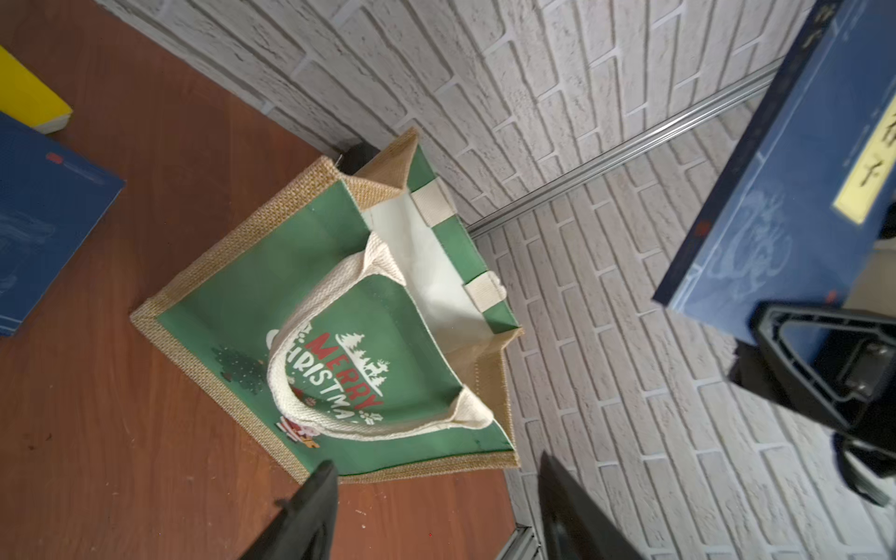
**Viewing this photo on a small screen that starts at the top and scrolls down, which of the white handle at x=468, y=413 or the navy book at x=785, y=230 comes into view last?**
the white handle

**If you spun the picture half a turn, which of the navy book at x=785, y=230 or the white handle at x=468, y=413 would sit higher in the frame?**
the white handle

**Working left-to-right across the frame, which of the white handle at x=468, y=413 and the navy book at x=785, y=230 gets handled last, the navy book at x=785, y=230 or the white handle at x=468, y=413?**
the navy book

**In a mirror-image copy of this photo, is the white handle at x=468, y=413 to the right or left of the navy book at x=785, y=230?**
right

